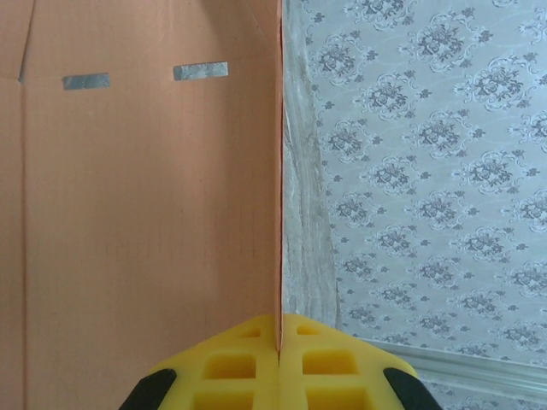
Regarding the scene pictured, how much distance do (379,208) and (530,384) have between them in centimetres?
39.4

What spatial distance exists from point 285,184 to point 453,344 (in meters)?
0.478

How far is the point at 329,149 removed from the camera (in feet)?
1.704

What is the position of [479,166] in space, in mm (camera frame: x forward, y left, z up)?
(455, -282, 53)

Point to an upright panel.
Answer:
[146, 188]

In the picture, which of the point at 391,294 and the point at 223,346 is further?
the point at 391,294

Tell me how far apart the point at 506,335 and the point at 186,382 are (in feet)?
2.195

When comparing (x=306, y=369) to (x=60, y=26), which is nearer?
(x=306, y=369)

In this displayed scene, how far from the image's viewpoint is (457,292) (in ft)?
1.814

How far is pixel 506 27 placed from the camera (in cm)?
38.0

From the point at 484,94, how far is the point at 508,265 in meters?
0.263

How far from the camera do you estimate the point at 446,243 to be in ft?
1.714

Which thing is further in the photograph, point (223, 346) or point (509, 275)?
point (509, 275)

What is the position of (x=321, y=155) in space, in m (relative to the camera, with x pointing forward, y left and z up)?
(0.530, -0.075, 0.079)

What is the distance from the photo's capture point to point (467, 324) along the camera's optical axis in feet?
1.885

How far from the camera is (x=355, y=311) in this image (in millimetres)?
649

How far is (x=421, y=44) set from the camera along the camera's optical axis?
1.366 feet

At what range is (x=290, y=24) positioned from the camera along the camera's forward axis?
385mm
